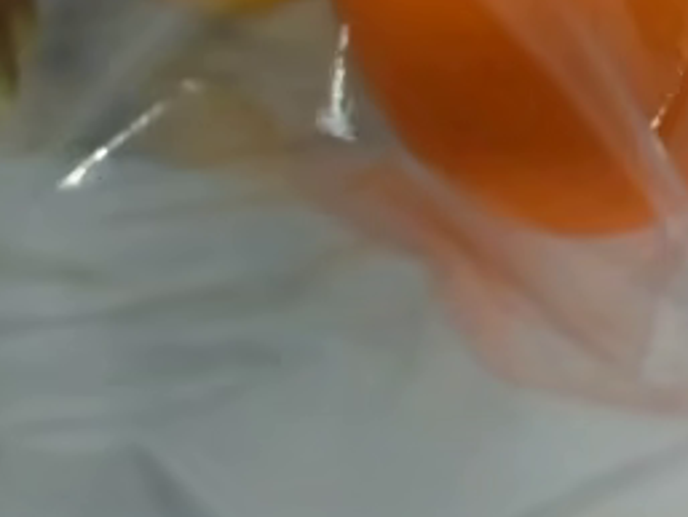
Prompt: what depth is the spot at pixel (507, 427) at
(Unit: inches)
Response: 10.6 in

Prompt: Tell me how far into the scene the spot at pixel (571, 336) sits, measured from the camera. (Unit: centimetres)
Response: 26.8 cm

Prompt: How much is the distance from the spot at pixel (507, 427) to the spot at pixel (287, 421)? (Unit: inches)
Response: 1.5 in

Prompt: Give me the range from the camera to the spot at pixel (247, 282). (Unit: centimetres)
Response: 28.9 cm

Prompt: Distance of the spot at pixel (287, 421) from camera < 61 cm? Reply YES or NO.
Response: YES

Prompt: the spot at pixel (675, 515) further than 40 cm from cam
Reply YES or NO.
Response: NO

